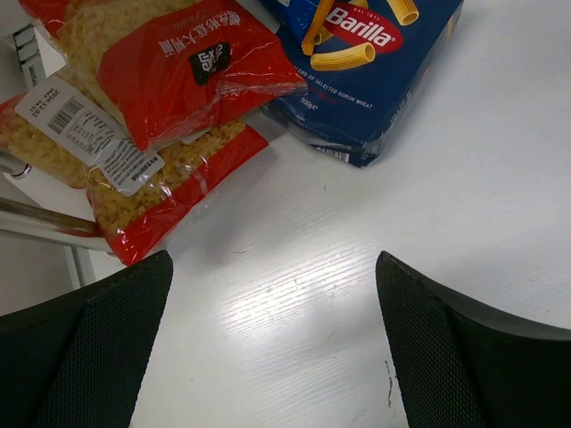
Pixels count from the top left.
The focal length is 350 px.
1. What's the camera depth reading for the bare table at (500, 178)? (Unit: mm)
343
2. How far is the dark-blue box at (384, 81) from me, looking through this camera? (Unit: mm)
318
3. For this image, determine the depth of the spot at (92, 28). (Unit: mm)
288
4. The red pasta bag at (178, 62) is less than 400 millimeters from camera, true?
Yes
